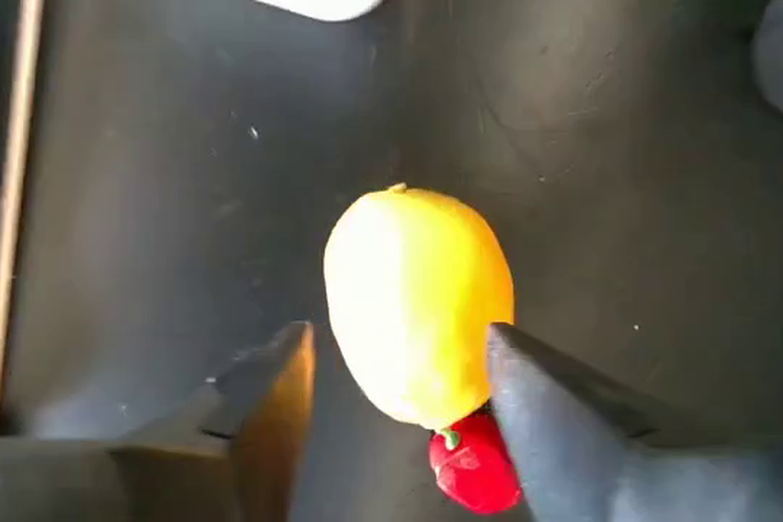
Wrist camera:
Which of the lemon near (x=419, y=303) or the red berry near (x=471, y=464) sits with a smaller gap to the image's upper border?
the lemon
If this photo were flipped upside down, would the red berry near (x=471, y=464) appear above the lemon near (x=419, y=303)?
yes
